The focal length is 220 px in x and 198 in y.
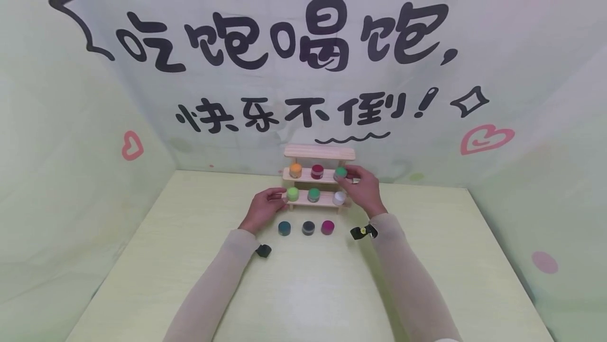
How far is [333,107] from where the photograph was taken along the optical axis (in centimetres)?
52.1

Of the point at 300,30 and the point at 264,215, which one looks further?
the point at 264,215

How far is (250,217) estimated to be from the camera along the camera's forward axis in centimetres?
53.2

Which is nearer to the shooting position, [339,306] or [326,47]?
[326,47]

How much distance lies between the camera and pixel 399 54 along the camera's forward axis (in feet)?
1.33

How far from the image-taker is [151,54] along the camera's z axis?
17.15 inches

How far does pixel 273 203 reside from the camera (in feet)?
1.92

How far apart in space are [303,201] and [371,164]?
0.24 meters

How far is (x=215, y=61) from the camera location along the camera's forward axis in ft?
1.47

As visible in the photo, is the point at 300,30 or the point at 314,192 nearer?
the point at 300,30

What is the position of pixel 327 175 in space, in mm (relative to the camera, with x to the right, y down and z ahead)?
(67, 16, 629)

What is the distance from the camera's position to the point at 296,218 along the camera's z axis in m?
0.63

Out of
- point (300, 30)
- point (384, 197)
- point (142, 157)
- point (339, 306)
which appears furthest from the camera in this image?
point (384, 197)

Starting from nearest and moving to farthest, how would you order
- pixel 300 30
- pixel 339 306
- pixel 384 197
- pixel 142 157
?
pixel 300 30, pixel 339 306, pixel 142 157, pixel 384 197

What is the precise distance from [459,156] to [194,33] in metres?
0.70

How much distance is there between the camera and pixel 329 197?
629 mm

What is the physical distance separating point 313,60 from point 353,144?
10.74 inches

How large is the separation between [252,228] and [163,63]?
432 mm

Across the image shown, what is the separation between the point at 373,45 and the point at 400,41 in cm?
4.7

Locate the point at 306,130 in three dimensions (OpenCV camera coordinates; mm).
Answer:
(7, -116, 594)

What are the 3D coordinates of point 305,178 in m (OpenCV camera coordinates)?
(0.003, 0.025, 0.611)

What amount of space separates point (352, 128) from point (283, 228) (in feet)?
1.12

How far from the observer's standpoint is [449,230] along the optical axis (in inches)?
25.03
